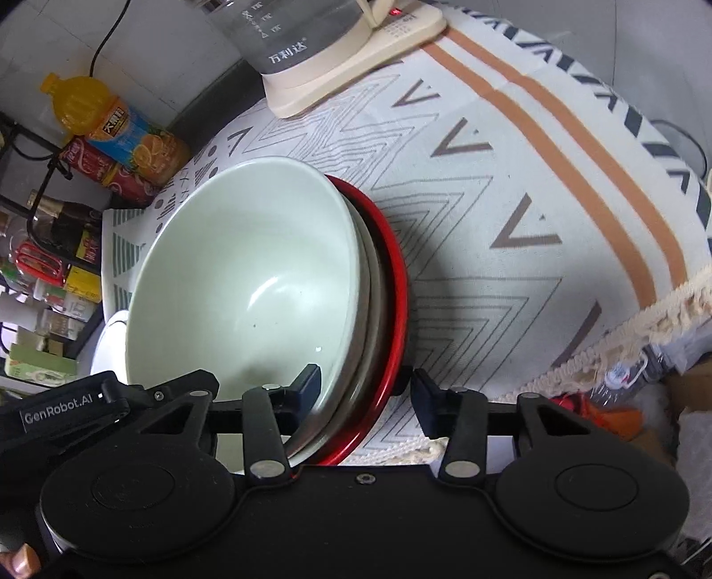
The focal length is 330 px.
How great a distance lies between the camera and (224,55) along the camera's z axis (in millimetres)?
360

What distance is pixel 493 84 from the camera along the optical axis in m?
0.220

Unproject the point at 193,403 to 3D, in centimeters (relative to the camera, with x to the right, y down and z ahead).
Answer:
(-4.7, 3.0, 7.9)

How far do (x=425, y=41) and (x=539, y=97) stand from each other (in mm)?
151

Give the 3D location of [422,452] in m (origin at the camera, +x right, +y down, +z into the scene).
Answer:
(0.034, 0.095, 0.181)

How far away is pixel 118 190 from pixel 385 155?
1.427 ft

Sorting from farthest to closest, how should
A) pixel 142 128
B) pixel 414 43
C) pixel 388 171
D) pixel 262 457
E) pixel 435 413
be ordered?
1. pixel 142 128
2. pixel 414 43
3. pixel 388 171
4. pixel 435 413
5. pixel 262 457

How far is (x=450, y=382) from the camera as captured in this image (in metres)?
0.178

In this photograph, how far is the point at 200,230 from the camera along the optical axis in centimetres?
16.7

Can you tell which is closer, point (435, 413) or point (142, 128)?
point (435, 413)

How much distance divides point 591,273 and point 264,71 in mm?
355

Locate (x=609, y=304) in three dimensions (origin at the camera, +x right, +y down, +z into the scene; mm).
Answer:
(139, 6, 151)

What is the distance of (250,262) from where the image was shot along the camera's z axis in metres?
0.187

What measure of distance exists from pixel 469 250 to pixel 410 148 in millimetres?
98

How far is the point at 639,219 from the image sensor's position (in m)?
0.149

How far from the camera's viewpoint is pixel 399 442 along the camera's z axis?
18.4 centimetres

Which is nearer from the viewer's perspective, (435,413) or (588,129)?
(435,413)

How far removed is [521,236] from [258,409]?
171 millimetres

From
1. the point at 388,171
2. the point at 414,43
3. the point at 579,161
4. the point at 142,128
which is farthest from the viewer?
the point at 142,128

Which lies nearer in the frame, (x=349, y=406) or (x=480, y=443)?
(x=480, y=443)

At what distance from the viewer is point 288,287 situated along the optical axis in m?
0.192

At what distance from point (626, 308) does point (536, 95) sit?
0.171 meters

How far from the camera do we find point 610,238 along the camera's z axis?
15.6cm
